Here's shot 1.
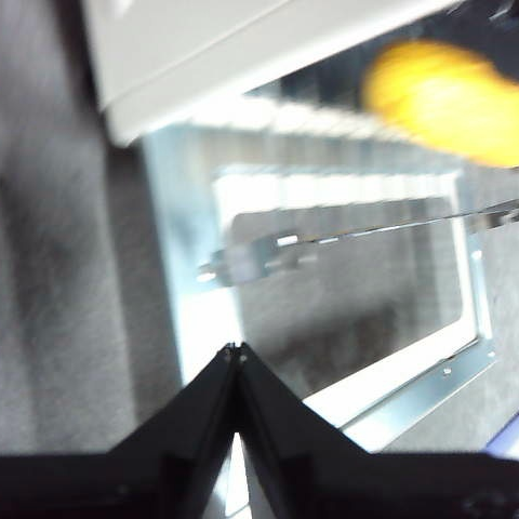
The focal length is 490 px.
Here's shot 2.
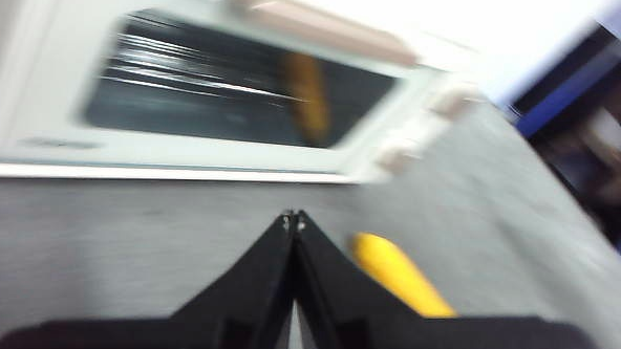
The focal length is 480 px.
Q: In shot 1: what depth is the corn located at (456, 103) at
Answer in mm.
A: Its depth is about 242 millimetres.
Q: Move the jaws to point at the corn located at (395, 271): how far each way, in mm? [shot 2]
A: That's 86 millimetres right and 183 millimetres down.
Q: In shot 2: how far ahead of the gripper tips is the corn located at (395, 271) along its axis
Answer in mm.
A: Approximately 233 millimetres.
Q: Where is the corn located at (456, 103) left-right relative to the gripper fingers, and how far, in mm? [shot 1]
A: Roughly 108 millimetres right.
